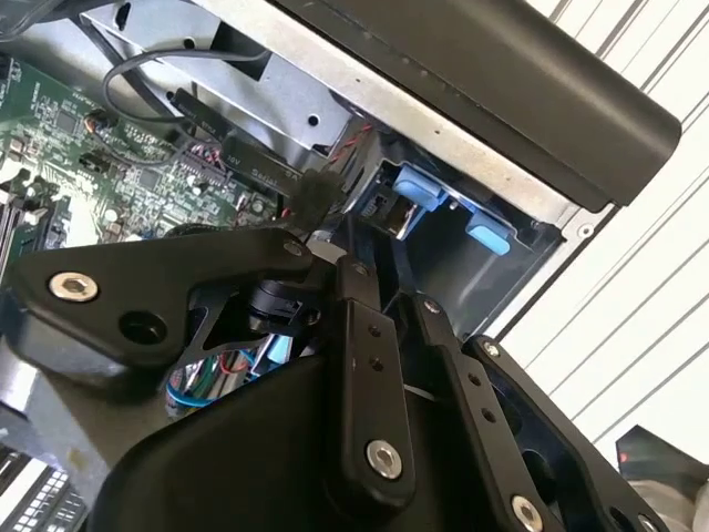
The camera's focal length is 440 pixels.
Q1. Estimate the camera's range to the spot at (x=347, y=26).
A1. 122 millimeters

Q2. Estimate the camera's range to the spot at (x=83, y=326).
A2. 64 millimeters

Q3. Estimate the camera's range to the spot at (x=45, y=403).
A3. 65 millimeters

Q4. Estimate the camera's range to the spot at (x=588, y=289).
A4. 343 millimeters

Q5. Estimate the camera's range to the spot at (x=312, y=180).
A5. 104 millimeters

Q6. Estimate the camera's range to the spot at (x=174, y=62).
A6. 192 millimeters

